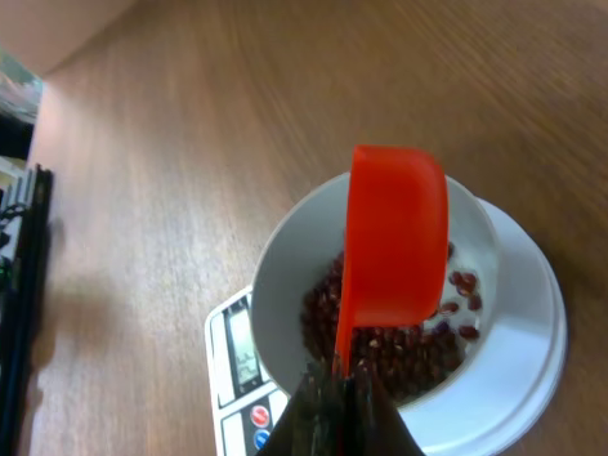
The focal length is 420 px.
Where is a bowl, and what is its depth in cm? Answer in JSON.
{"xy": [304, 246], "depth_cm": 22.8}
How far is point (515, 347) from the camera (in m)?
0.189
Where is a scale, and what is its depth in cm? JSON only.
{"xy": [524, 367], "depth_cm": 18.6}
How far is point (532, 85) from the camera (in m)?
0.302
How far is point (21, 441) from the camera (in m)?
0.359
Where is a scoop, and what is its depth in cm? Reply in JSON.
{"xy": [398, 201], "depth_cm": 10.5}
